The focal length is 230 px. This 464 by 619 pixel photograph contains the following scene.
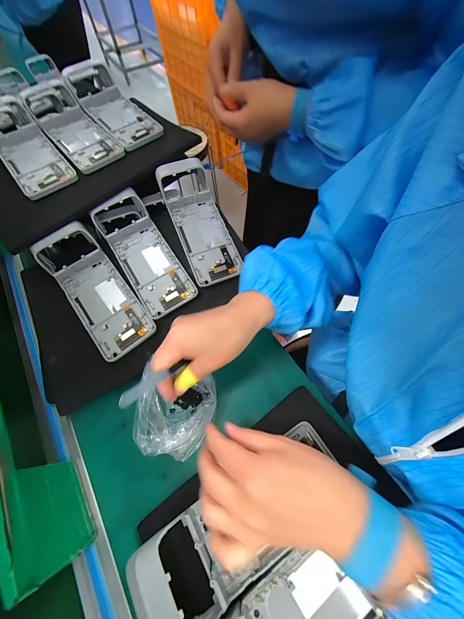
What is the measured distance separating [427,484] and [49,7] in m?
2.086

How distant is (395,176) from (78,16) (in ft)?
5.753

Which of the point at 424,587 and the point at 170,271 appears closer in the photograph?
the point at 424,587

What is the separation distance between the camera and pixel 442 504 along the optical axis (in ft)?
0.576

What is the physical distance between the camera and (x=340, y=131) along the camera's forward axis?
0.300 metres

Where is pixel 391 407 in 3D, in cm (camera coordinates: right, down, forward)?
(13.9, 8.6, 20.1)

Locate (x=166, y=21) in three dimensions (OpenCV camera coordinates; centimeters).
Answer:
(-37.1, -162.8, 129.9)

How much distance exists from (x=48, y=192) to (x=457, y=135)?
1.577 feet

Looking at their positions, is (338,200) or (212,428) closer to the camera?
(212,428)

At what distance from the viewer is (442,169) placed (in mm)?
144

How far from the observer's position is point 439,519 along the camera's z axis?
0.530ft

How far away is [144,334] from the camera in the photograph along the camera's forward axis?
33.1cm

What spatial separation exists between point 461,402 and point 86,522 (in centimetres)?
36.7

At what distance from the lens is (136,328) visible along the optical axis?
0.333m

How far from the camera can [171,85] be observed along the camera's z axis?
1.637 metres

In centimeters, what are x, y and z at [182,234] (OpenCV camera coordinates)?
(-8.3, -12.6, 38.3)

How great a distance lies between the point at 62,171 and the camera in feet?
1.224

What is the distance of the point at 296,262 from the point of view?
0.245 meters

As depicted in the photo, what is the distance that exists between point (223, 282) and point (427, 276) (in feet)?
0.821

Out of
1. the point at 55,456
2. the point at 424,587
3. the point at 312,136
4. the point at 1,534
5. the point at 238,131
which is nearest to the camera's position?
the point at 424,587

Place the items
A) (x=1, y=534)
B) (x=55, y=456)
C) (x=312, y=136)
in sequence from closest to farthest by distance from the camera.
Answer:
(x=1, y=534) < (x=55, y=456) < (x=312, y=136)

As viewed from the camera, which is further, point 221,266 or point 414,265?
point 221,266

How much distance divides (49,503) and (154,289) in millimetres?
264
